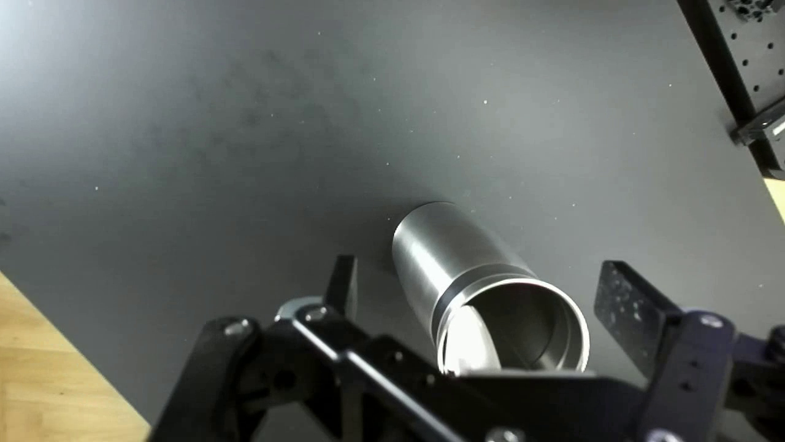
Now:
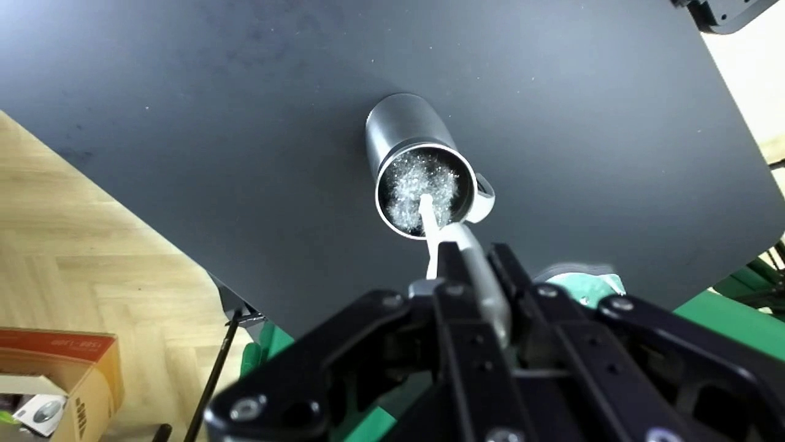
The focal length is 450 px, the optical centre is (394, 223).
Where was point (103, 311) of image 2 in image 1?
[9, 418]
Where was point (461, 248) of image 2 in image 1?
moved
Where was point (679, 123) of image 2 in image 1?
[738, 274]
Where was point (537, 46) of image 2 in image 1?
[581, 170]
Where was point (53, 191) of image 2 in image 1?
out of view
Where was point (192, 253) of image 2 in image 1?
[117, 379]
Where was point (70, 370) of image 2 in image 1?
out of view
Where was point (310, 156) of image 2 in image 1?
[295, 268]
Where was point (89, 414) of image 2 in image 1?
out of view
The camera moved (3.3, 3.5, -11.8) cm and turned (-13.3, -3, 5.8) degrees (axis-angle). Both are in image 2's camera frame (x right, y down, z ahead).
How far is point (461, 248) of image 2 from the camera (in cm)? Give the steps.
Same point in image 1: it moved, so can't triangulate
Estimated depth ≈ 16.8 cm
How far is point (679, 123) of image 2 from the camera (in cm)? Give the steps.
Same point in image 1: (738, 274)
Lens distortion: small
With the camera's turn undone = (738, 274) rotated by (13.3, 3, -5.8) degrees = (779, 131)
Disparity in x = 779 − 679 = 100 px
Pixels from centre = 779 − 394 = 385 px
Depth = (focal length × move right − pixels from centre × move ahead) ÷ disparity = (450 × 3.3 − 385 × (-11.8)) ÷ 100 = (1485 − (-4543)) ÷ 100 = 6028 ÷ 100 = 60.3 cm
